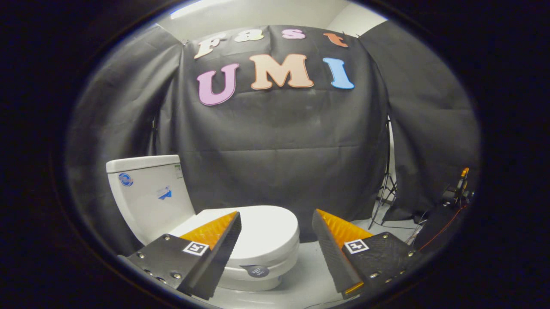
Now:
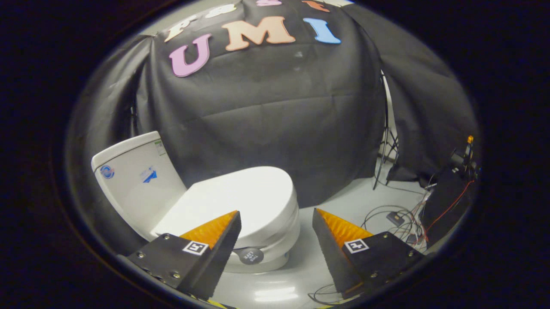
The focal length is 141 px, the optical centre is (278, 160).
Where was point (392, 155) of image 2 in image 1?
[390, 198]
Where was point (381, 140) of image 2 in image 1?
[381, 185]
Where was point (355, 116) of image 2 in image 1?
[358, 164]
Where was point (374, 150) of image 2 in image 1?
[373, 195]
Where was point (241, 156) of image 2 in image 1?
[250, 193]
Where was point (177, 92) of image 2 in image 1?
[200, 119]
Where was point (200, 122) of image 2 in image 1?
[216, 155]
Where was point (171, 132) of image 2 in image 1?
[188, 157]
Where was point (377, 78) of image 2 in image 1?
[382, 125]
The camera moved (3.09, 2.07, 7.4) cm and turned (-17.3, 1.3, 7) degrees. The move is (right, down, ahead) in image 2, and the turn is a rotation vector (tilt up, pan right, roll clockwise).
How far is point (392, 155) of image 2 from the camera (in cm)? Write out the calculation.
Match in image 1: (390, 198)
Lens distortion: too large to triangulate
Depth ≈ 83.9 cm
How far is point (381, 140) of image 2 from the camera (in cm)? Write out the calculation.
Match in image 1: (381, 185)
Lens distortion: too large to triangulate
Depth ≈ 73.0 cm
